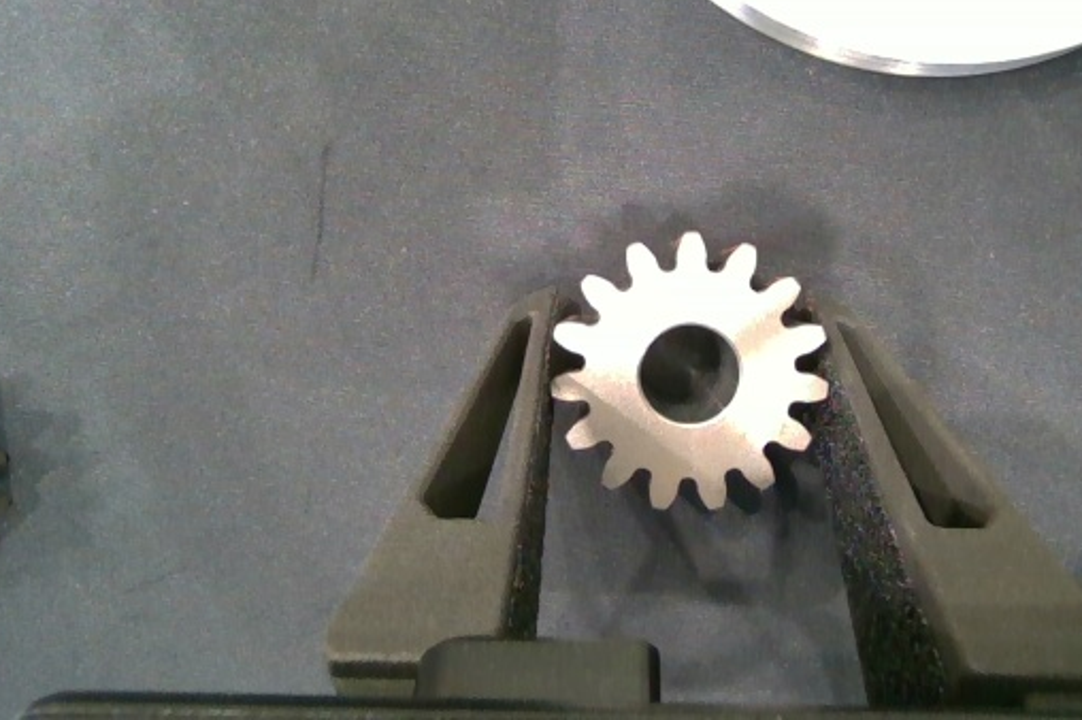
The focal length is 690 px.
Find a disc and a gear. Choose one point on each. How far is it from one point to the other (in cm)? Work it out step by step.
Disc: pixel (891, 13), depth ≈ 11.7 cm
Gear: pixel (689, 382), depth ≈ 12.7 cm
Gap in the image plane ≈ 7.2 cm
Depth gap = 12.7 - 11.7 = 1.0 cm
Total distance = sqrt(gap in the image plane^2 + depth gap^2) = sqrt(7.2^2 + 1.0^2) = 7.3 cm
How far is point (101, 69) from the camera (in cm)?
12.6
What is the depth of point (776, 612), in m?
0.134
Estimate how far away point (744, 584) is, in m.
0.133
